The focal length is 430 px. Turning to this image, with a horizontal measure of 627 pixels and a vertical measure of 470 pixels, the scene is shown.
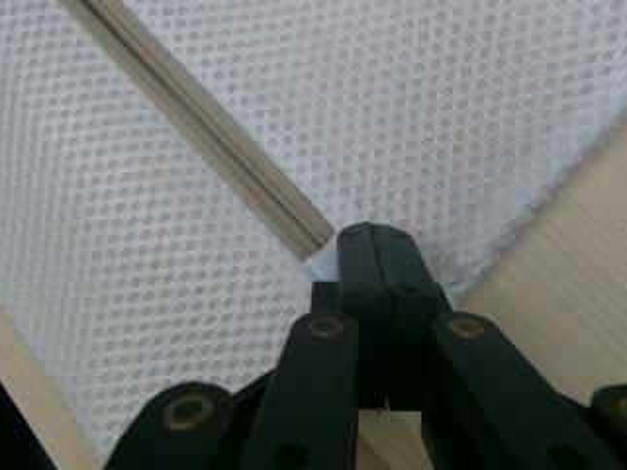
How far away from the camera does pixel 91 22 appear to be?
0.443 ft

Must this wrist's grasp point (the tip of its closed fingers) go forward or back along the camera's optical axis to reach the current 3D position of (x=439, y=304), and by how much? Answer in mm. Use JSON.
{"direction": "back", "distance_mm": 43}

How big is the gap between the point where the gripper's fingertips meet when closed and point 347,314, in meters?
0.041

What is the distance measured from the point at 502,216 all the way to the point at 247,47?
0.085 m

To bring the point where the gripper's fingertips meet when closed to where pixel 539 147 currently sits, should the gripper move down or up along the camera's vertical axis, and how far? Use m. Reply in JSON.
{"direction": "up", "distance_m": 0.028}

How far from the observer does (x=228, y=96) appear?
12.3 cm

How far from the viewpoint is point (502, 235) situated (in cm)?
10.4

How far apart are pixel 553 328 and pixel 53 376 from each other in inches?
5.46

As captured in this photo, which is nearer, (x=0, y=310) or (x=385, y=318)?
(x=385, y=318)

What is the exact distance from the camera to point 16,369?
0.429 feet

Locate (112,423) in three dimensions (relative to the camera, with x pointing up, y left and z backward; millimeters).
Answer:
(-53, 56, -122)

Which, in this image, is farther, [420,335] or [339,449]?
[420,335]

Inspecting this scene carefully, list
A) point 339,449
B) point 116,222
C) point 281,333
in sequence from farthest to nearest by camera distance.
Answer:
point 116,222 → point 281,333 → point 339,449

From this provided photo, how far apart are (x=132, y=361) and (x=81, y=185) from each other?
2.15 inches

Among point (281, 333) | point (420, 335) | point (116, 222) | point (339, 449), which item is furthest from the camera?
point (116, 222)

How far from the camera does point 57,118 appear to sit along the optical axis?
134mm

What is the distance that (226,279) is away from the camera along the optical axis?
11.9cm

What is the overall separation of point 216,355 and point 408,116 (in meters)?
0.082

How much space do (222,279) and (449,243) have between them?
6.2 cm

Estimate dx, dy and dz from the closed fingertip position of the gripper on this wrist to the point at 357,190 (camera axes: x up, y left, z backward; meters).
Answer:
(0.018, 0.003, -0.001)

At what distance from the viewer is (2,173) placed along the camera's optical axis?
137 millimetres

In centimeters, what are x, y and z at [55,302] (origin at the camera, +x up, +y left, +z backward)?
(-2.0, 7.6, -13.0)

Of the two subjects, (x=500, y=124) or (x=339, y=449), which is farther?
(x=500, y=124)

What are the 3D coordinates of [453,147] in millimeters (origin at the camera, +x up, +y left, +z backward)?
(23, -36, -109)

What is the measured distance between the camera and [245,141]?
12.1 centimetres

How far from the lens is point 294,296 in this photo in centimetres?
10.6
